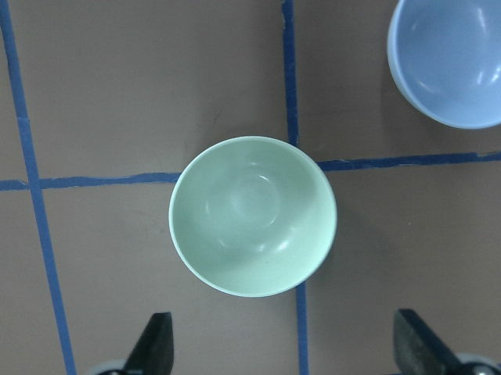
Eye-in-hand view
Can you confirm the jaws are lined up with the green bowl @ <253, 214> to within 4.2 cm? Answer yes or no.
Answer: Yes.
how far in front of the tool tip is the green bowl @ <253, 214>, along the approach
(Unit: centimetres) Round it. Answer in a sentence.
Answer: The axial distance from the jaws to the green bowl @ <253, 214> is 19 cm.
